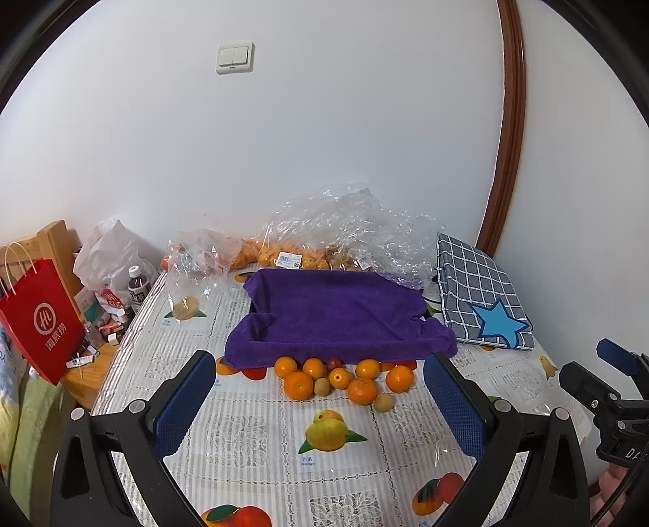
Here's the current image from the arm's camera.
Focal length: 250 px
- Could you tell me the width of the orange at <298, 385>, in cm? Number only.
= 4
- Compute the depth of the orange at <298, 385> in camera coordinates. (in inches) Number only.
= 12
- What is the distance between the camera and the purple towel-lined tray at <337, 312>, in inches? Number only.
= 19
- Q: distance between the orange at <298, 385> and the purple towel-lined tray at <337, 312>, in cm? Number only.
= 19
